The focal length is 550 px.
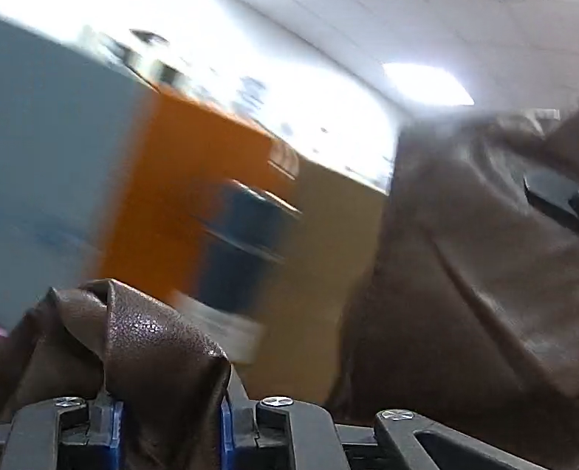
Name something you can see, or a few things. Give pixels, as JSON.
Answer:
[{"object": "brown leather garment", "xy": [501, 281]}]

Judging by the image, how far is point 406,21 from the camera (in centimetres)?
366.8

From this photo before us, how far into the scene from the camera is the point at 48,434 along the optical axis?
0.08 m

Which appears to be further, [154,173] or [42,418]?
[154,173]

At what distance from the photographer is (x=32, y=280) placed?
0.38 metres

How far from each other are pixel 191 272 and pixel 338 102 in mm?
4657

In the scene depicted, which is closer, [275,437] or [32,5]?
[275,437]

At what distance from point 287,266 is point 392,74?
451.9cm

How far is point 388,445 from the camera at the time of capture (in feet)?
0.29

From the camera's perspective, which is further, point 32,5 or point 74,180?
point 32,5

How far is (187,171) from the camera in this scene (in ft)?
1.62

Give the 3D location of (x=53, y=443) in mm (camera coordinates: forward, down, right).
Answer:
(77, 33, -36)

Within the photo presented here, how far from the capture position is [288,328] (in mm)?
618

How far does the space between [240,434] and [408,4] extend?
12.352 feet

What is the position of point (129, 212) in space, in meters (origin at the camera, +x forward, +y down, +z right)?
(0.473, -0.020, -0.140)

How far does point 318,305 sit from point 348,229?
0.305 ft

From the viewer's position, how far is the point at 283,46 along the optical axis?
460.8cm

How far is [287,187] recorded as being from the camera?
22.91 inches
